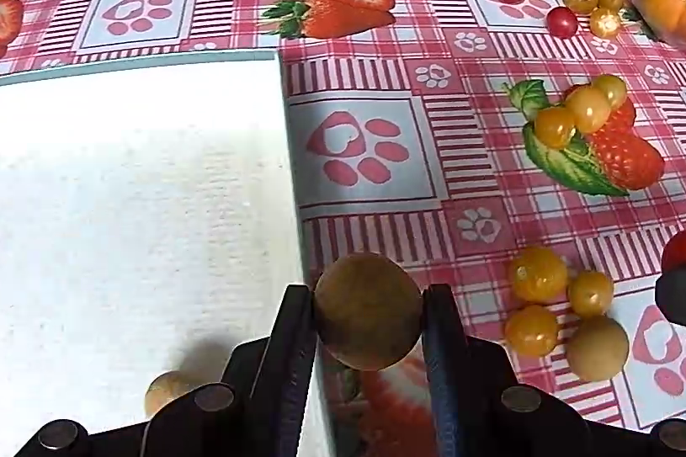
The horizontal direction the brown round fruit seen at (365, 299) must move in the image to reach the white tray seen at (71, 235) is left.
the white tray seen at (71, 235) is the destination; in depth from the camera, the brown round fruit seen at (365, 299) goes farther
